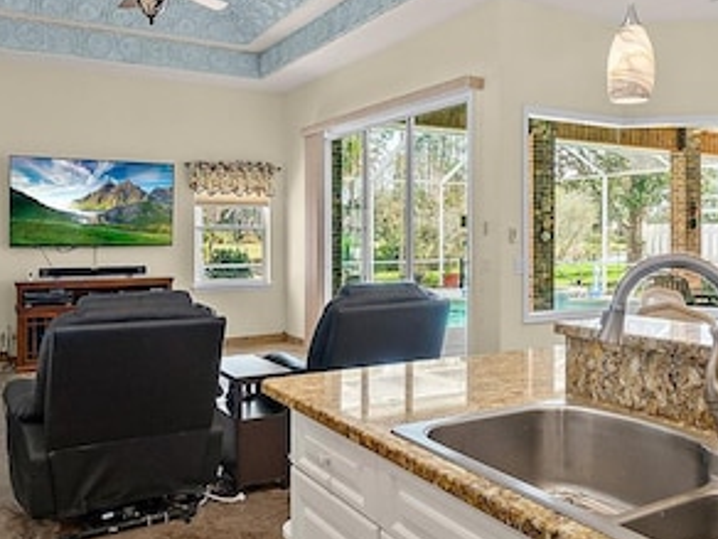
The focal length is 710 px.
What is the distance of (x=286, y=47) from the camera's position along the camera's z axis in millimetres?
6937

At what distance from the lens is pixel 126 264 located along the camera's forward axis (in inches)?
293

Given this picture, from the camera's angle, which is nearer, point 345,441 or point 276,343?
point 345,441

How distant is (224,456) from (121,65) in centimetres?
480

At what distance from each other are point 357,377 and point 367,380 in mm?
39

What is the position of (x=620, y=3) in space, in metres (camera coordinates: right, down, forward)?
(1.87, -1.89, 4.86)

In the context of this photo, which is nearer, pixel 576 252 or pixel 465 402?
pixel 465 402

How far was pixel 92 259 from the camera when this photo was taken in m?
7.33

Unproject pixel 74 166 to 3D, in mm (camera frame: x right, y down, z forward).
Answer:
(-2767, -1030, 7156)

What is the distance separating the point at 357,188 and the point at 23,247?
3275mm

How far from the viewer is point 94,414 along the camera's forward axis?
2.96 m

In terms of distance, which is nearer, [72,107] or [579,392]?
[579,392]

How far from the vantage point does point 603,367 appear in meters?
1.79

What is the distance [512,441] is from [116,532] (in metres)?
2.08

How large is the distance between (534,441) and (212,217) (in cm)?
644

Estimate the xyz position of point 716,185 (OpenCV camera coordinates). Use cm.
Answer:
(288, -67, 547)

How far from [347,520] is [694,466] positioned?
76cm

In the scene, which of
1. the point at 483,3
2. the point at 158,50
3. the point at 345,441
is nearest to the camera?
the point at 345,441

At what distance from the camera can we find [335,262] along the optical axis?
724 centimetres

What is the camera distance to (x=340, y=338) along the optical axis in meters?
3.50

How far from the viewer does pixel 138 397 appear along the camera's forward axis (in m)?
3.00

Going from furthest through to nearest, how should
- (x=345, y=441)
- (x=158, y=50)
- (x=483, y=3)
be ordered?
(x=158, y=50) → (x=483, y=3) → (x=345, y=441)

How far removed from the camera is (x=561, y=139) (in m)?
5.10
